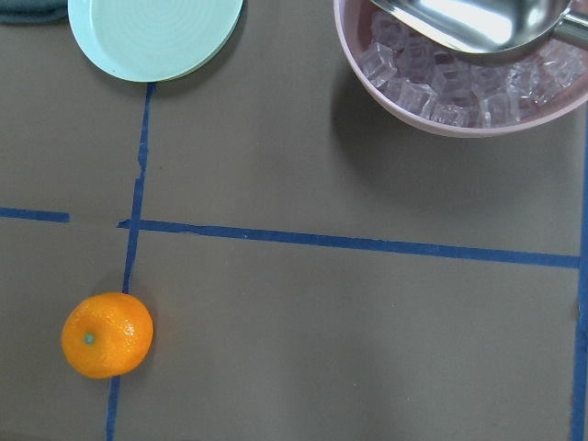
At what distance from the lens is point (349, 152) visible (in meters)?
0.387

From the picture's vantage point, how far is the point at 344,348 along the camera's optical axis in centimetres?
37.4

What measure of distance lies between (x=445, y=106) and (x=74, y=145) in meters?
0.358

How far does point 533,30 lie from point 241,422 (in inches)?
15.19

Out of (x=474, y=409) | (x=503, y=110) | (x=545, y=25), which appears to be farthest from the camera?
(x=474, y=409)

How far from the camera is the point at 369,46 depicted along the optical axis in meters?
0.346

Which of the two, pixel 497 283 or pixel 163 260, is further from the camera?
pixel 163 260

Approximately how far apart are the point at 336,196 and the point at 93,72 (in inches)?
11.17

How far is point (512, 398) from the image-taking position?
13.73 inches

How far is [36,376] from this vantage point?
0.422 m

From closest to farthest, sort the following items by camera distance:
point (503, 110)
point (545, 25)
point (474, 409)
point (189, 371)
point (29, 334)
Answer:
point (545, 25)
point (503, 110)
point (474, 409)
point (189, 371)
point (29, 334)

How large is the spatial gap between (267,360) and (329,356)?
0.184ft

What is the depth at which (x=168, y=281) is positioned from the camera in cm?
40.6

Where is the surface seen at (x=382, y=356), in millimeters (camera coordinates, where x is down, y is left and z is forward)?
(120, -76, 368)

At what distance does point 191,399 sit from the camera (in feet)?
1.292

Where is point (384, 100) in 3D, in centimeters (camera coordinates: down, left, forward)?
(-8.1, -6.1, 29.1)

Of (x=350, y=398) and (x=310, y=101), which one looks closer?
(x=350, y=398)

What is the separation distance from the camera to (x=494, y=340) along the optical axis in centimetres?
35.4

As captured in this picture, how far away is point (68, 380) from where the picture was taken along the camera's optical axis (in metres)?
0.416

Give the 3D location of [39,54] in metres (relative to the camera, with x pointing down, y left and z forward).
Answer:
(-0.175, 0.272, 0.451)

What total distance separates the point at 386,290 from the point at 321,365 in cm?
8.8

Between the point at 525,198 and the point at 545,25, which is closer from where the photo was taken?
the point at 545,25
